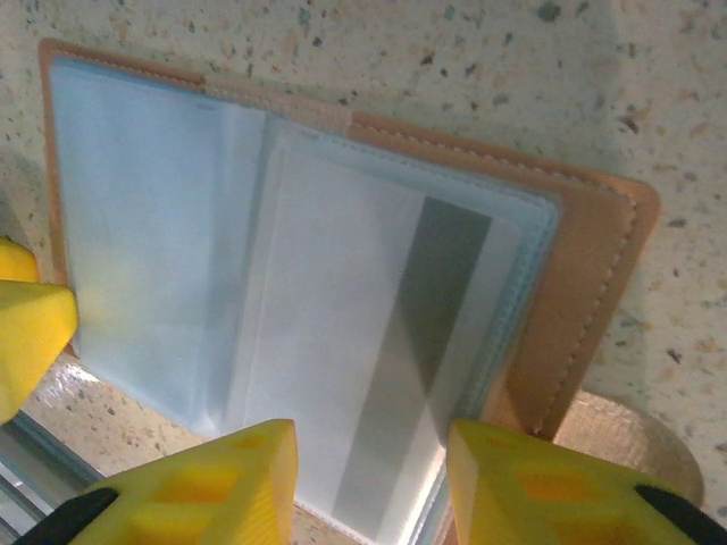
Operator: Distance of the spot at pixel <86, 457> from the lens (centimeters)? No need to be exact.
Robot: 18 cm.
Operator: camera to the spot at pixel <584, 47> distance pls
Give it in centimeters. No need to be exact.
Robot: 8 cm or so.
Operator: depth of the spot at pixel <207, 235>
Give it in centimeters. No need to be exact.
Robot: 11 cm from the camera.
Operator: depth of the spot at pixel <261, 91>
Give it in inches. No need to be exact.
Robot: It's 4 in away.
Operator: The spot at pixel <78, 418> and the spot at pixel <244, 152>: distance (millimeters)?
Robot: My estimate is 142 mm.
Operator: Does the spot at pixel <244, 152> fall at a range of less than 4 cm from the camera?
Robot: nope
